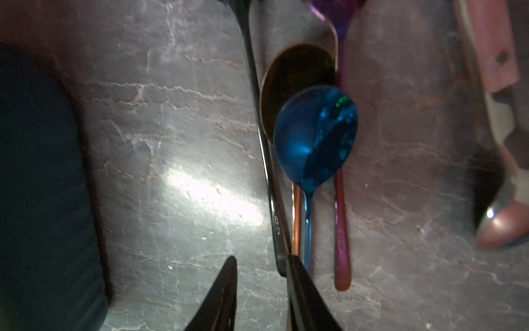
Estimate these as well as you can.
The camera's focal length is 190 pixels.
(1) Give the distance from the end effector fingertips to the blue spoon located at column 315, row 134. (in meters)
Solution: 0.067 meters
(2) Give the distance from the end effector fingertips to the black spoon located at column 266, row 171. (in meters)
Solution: 0.051 meters
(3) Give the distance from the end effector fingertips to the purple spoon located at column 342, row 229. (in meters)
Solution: 0.060 meters
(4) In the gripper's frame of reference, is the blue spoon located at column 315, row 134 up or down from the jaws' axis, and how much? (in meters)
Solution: 0.063 meters up
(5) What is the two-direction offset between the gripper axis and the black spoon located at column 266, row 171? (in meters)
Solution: 0.002 meters right, then 0.030 meters up
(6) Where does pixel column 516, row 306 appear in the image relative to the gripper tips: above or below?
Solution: below
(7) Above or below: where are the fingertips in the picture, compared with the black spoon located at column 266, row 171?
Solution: below
